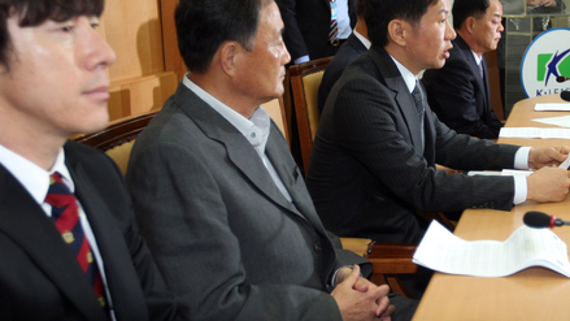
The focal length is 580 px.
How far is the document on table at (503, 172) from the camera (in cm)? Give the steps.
Edge pixels: (467, 172), (532, 172)
Real size ≈ 20.7 cm
Size in pixels = 532 - 467 = 65 px
Distance = focal length × real size / size in pixels = 580 × 20.7 / 65 = 184.7 cm
